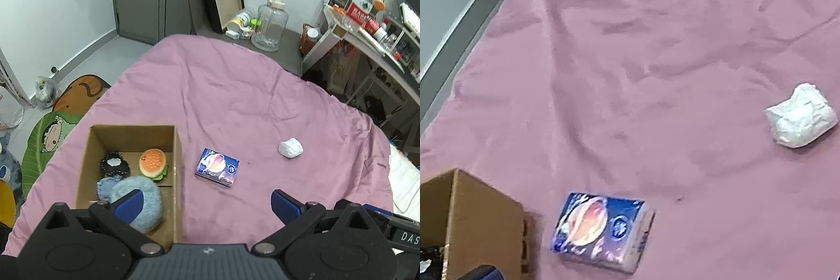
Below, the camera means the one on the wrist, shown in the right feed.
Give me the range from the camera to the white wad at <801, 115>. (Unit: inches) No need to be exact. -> 13 in
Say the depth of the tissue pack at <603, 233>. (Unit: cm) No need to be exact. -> 37 cm
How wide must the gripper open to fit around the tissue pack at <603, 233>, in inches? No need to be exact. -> 2 in
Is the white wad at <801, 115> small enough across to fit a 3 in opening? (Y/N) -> Y
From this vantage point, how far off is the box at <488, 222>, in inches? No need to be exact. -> 15 in
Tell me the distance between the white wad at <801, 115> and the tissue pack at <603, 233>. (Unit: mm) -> 163 mm
